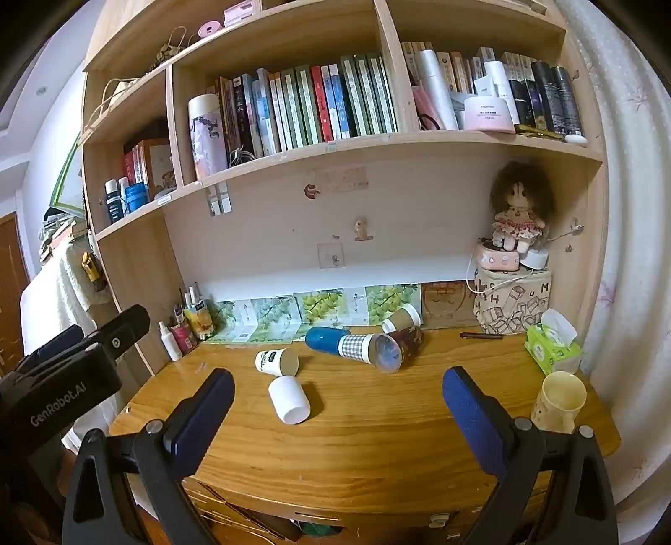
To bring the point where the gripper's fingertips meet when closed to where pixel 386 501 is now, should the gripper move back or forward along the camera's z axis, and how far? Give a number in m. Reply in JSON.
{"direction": "forward", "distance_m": 0.155}

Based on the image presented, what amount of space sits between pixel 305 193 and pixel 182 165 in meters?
0.34

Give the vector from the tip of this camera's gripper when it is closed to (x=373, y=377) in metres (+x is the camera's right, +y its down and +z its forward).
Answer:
(0.071, 0.139, 0.412)

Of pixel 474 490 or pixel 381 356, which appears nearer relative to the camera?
pixel 474 490

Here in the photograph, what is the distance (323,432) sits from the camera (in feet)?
1.40

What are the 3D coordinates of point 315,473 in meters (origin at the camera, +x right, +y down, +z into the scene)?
(-0.040, 0.285, 0.346)

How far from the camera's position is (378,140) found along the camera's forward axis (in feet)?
0.99

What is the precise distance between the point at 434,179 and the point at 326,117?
1.021ft

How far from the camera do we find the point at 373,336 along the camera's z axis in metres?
0.56

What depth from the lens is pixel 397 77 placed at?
0.27 metres

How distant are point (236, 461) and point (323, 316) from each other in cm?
49.7

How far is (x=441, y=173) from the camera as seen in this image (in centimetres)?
56.6

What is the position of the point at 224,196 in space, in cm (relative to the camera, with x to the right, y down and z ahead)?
(-33.8, -29.1, 66.8)

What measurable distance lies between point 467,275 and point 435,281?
0.320 ft

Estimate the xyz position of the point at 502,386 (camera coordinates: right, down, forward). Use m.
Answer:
(0.328, 0.183, 0.429)

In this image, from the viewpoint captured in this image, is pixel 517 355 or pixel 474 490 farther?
pixel 517 355

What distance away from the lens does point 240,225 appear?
0.70m

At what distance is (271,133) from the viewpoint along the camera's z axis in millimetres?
430

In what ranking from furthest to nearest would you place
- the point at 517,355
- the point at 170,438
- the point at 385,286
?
the point at 385,286 → the point at 517,355 → the point at 170,438

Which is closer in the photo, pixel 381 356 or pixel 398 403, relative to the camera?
pixel 398 403

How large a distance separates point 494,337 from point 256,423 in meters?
0.58

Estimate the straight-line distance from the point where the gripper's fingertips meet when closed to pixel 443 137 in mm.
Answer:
327

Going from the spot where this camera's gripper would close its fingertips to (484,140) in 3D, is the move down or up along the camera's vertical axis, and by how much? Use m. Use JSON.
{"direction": "up", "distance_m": 0.257}

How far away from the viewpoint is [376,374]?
21.60 inches

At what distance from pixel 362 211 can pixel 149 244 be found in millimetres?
668

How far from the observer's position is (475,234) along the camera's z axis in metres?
0.62

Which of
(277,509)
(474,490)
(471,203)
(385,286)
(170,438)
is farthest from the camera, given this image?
(385,286)
